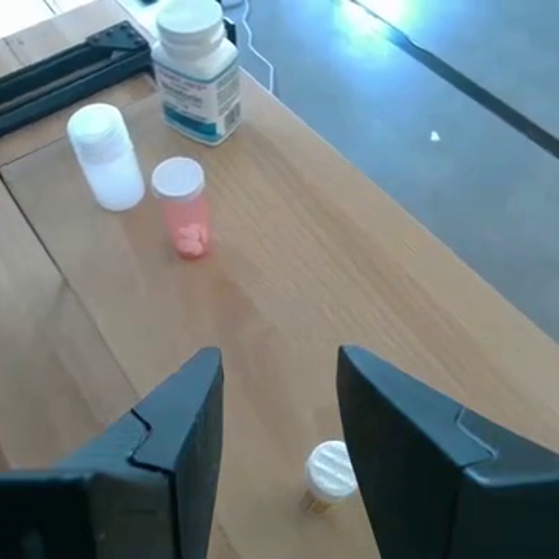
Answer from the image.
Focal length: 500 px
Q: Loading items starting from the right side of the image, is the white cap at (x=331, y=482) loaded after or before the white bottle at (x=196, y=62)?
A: Before
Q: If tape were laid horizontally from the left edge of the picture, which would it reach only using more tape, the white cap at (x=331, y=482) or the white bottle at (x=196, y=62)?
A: The white cap
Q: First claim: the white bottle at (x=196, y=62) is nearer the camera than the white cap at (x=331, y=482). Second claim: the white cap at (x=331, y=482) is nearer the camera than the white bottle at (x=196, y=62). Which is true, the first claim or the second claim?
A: The second claim
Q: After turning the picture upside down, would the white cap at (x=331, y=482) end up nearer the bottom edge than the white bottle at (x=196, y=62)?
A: No
